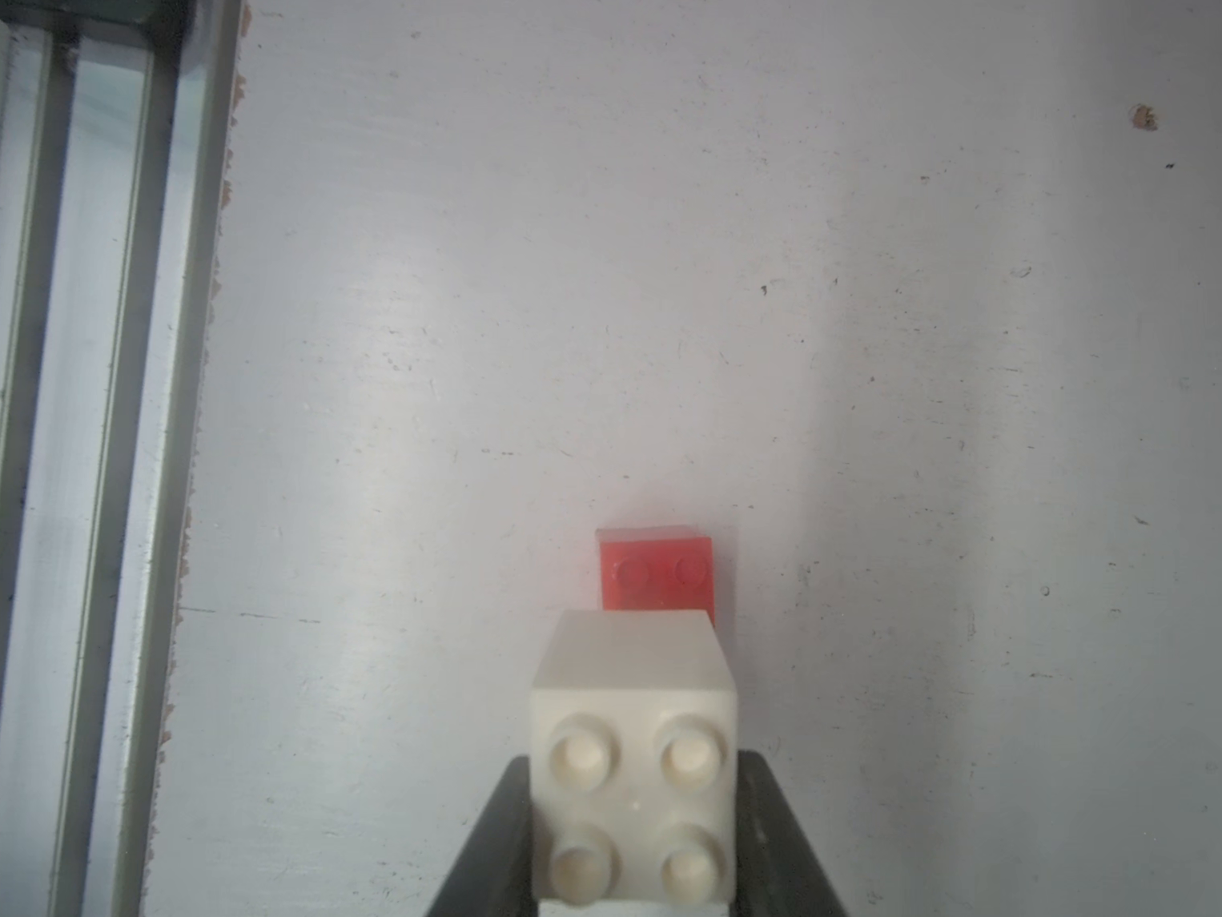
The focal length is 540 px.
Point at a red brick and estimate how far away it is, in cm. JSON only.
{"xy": [658, 577], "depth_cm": 15.5}
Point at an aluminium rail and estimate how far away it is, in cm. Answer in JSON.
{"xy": [70, 382], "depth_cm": 16.9}
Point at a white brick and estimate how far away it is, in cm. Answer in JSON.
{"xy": [633, 789], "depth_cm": 8.1}
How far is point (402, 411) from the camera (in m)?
0.18
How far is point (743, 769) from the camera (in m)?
0.09
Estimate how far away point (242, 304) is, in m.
0.17
